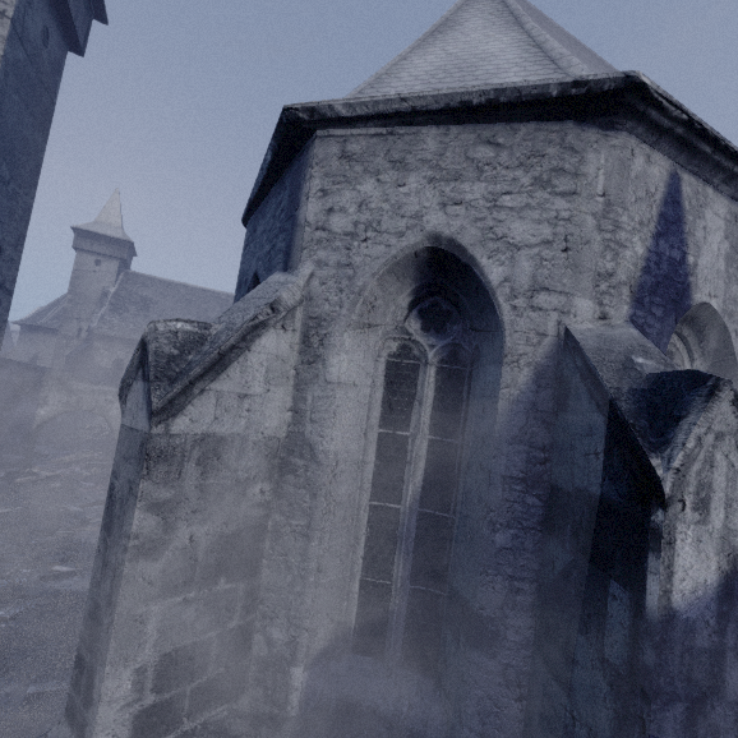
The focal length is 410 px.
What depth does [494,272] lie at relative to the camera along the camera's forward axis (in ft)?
10.6

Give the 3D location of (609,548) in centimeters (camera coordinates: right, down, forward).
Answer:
(133, 98, 224)

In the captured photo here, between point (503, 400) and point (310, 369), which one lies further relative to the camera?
point (310, 369)

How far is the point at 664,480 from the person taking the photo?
1869 mm

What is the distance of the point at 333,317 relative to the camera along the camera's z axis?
140 inches

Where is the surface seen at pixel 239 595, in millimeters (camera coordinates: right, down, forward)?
(-1061, 1852, 3418)

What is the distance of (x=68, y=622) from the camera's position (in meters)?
7.46

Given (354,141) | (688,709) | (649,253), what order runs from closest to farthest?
(688,709) < (649,253) < (354,141)

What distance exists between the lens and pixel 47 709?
18.4 ft

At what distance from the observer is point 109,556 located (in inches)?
115

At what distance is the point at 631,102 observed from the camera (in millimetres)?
3059

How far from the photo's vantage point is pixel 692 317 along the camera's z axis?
383 centimetres

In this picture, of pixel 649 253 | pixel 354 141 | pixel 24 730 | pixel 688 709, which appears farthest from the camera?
pixel 24 730

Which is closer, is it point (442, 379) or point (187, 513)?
point (187, 513)

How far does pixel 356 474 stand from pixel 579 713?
2116 mm

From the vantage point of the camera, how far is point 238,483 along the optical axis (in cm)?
333

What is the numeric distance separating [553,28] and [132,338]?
3437 centimetres

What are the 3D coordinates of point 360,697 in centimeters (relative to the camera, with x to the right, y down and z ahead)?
(-7, 269, 341)

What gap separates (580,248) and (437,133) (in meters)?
1.56

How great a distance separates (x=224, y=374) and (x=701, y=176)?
4.57 m

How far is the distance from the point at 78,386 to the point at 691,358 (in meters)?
19.3

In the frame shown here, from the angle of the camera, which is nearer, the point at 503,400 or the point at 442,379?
the point at 503,400

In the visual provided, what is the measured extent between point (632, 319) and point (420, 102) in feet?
8.27
